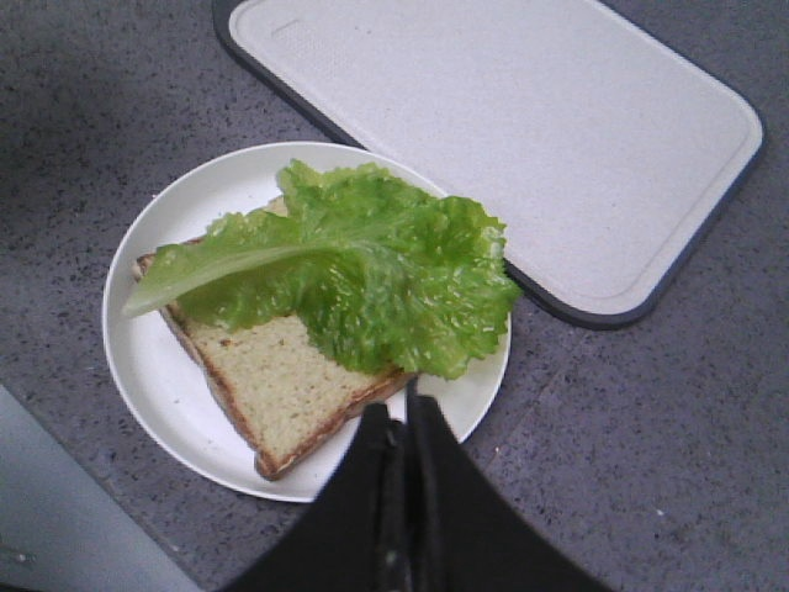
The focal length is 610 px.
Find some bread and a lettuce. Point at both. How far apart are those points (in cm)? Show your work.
Bread: at (286, 397), depth ≈ 25.3 cm
Lettuce: at (387, 268), depth ≈ 26.0 cm
Difference across the image ≈ 6.8 cm
Depth difference = 26.0 − 25.3 = 0.7 cm
Total distance = √(difference across the image² + depth difference²) = √(6.8² + 0.7²) = 6.8 cm
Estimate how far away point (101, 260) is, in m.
0.295
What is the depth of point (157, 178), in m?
0.325
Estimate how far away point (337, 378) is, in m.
0.260
